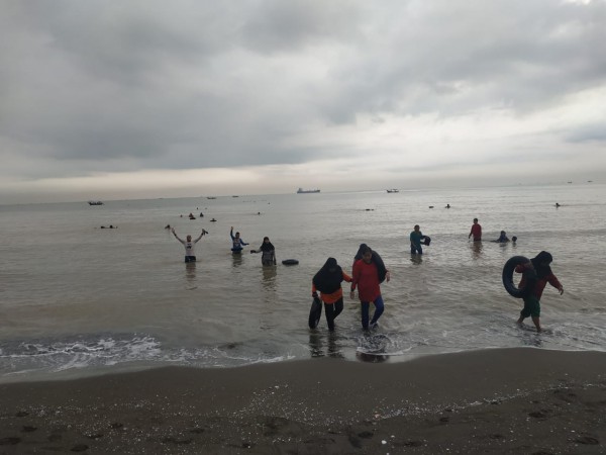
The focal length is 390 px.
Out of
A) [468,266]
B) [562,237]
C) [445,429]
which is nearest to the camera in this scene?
[445,429]

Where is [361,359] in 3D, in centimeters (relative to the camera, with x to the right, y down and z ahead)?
(102, 231, 682)

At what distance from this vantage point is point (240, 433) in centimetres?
457

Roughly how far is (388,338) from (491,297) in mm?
4757

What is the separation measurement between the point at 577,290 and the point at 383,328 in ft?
23.1

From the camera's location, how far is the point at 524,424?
4570 millimetres

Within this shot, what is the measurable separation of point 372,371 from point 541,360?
2.90m

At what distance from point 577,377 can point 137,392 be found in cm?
654

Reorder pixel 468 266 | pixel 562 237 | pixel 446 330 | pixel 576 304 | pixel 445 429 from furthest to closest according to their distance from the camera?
pixel 562 237 > pixel 468 266 > pixel 576 304 > pixel 446 330 > pixel 445 429

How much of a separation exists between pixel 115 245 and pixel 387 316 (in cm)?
2713

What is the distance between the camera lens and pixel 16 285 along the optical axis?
15352mm

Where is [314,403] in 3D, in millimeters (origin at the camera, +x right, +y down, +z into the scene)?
(157, 2377, 5254)

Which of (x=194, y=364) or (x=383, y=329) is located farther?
(x=383, y=329)

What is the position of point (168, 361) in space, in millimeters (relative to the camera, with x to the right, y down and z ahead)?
(-2461, 2442, 7109)

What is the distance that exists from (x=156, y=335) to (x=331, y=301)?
403 centimetres

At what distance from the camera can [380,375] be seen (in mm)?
6105

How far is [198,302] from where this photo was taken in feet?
38.5

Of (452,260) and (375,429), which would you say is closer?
(375,429)

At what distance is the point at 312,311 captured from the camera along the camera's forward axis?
845 centimetres

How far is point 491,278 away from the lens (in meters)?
13.9

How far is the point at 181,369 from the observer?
259 inches

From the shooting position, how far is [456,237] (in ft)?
93.5

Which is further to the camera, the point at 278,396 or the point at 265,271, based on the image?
the point at 265,271
